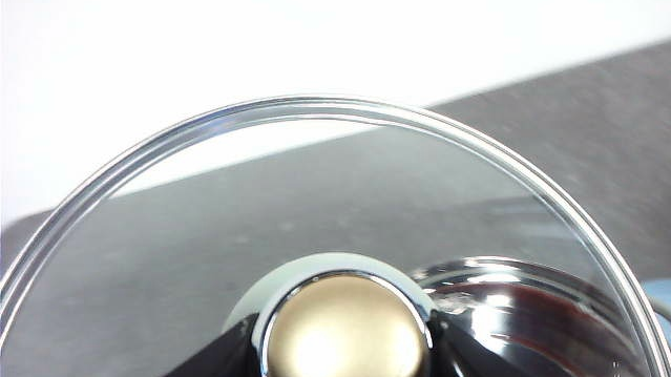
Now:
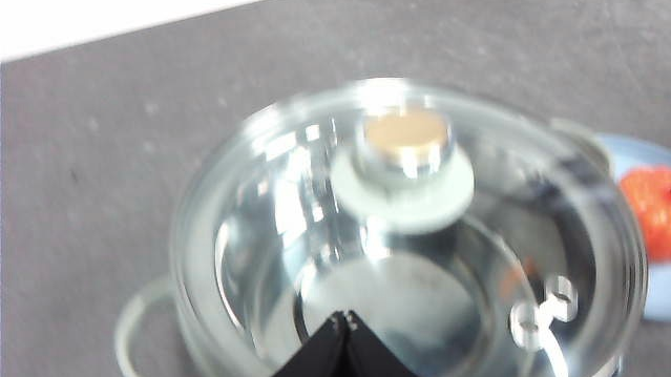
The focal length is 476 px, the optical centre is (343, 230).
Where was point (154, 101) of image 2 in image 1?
[288, 220]
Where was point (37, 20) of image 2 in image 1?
[199, 150]
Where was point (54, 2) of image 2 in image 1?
[213, 136]
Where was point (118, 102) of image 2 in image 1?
[259, 220]
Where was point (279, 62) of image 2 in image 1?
[389, 185]
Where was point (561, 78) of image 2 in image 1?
[650, 209]
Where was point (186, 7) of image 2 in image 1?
[312, 134]
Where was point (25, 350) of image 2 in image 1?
out of view
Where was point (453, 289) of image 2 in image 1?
out of view
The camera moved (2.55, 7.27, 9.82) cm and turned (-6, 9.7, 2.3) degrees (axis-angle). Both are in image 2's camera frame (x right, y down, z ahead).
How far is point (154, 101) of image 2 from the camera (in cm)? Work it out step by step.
Match in image 1: (288, 220)
Lens distortion: small
Corrected for the turn = (288, 220) rotated by (6, -9.7, -2.3) degrees = (202, 172)
Shift in y = 172 - 101 = 71 px
Pixels from centre = 172 - 230 = -58 px
Depth = (focal length * move down - pixels from centre * move ahead) / shift = (476 * 7.27 - (-58) * 9.82) / 71 = (3460.52 - (-569.56)) / 71 = 4030.08 / 71 = 56.8 cm
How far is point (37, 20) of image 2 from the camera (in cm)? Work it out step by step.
Match in image 1: (199, 150)
Lens distortion: small
Corrected for the turn = (199, 150) rotated by (6, -9.7, -2.3) degrees = (96, 98)
Shift in y = 98 - 20 = 78 px
Pixels from centre = 98 - 230 = -132 px
Depth = (focal length * move down - pixels from centre * move ahead) / shift = (476 * 7.27 - (-132) * 9.82) / 78 = (3460.52 - (-1296.24)) / 78 = 4756.76 / 78 = 61.0 cm
